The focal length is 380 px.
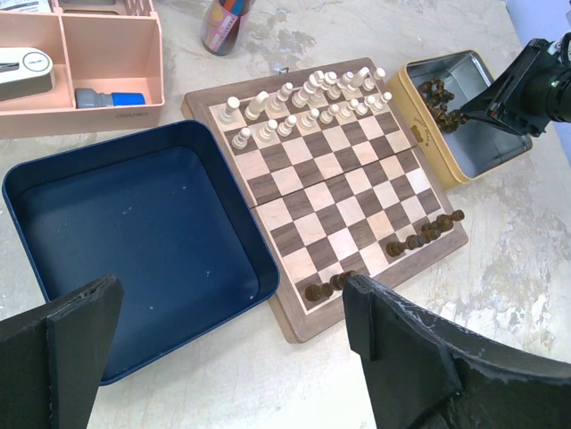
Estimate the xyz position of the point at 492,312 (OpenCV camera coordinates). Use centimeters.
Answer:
(27.8, 13.2, 53.4)

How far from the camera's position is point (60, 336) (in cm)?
9.5

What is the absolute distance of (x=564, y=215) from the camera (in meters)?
0.68

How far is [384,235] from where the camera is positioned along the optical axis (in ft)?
1.51

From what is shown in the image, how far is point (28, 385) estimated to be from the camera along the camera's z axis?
81 millimetres

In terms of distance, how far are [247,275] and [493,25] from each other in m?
0.73

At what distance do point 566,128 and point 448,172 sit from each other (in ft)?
1.42

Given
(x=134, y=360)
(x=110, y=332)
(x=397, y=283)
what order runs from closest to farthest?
(x=110, y=332) → (x=134, y=360) → (x=397, y=283)

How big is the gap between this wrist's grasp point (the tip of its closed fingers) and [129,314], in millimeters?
233

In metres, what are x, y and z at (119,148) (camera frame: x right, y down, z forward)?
(-0.154, -0.060, 0.343)

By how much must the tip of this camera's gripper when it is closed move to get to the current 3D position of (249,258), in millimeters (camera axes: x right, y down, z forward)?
(-19, 19, 251)

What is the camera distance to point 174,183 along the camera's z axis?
0.39 metres

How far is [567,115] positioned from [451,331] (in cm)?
44.2

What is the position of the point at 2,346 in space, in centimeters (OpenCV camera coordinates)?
(-5.8, 2.7, 7.3)

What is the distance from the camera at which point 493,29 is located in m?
0.78

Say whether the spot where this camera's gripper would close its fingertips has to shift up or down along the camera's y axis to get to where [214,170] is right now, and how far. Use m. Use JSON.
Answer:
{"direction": "up", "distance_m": 0.072}

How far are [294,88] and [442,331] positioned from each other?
0.42 metres

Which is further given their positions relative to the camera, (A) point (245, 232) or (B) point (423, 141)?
(B) point (423, 141)

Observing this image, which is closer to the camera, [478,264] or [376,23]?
[478,264]

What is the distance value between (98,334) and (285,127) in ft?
1.15

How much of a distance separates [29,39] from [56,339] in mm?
322

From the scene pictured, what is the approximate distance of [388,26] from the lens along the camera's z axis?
63.4 centimetres

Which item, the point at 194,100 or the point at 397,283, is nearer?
the point at 194,100

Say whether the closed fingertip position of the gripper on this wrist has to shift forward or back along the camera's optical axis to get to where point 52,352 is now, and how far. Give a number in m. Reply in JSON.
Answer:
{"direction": "back", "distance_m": 0.056}

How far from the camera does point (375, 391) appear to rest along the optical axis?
12.1 cm

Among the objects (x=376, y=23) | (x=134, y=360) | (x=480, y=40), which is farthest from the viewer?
(x=480, y=40)

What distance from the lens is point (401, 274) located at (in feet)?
1.49
